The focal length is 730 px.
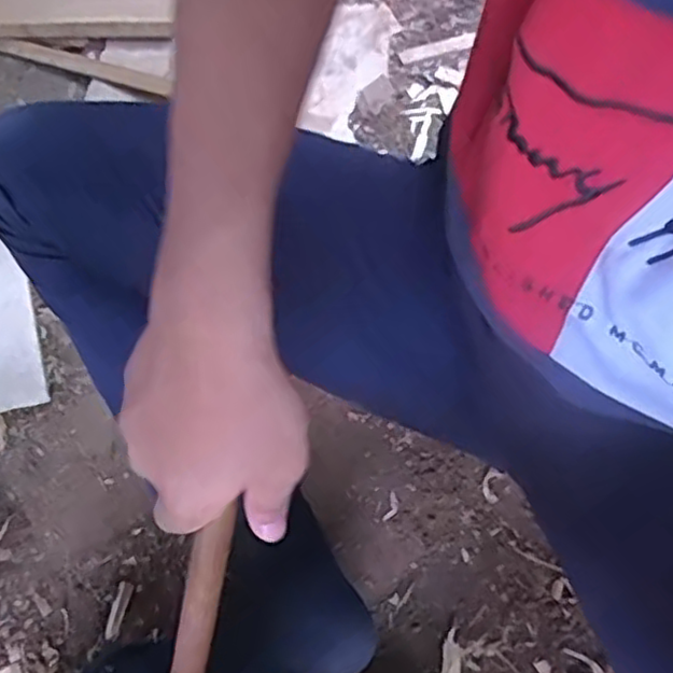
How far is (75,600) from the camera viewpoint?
62.8 cm

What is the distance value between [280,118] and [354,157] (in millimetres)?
216

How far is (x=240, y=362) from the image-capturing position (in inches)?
11.12

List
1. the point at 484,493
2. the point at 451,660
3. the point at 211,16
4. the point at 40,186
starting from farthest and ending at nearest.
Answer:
the point at 484,493, the point at 451,660, the point at 40,186, the point at 211,16

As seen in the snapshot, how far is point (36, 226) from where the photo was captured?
1.566 feet

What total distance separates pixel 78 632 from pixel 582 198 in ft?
1.809

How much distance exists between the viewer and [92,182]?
466 mm

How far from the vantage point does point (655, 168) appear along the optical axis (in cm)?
27.1

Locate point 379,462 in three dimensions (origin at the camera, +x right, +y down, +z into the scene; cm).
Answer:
(3.9, 11.6, 66.9)

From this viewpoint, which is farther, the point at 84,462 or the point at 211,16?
the point at 84,462

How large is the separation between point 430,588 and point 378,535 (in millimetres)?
63

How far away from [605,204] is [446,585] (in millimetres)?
412

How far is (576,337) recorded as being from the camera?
318 millimetres

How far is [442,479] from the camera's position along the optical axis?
2.127 feet

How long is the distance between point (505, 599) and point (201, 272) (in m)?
0.448

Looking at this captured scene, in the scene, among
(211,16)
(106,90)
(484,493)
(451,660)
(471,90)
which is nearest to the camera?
(211,16)

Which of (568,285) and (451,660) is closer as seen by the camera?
(568,285)

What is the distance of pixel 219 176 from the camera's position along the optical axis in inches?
10.73

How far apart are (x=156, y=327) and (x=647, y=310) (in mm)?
189

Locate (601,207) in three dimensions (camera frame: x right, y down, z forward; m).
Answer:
(0.100, -0.049, 0.288)

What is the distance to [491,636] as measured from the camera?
0.581m

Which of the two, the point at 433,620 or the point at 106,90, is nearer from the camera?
the point at 433,620

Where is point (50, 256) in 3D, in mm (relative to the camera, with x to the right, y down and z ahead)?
(-194, -54, 490)
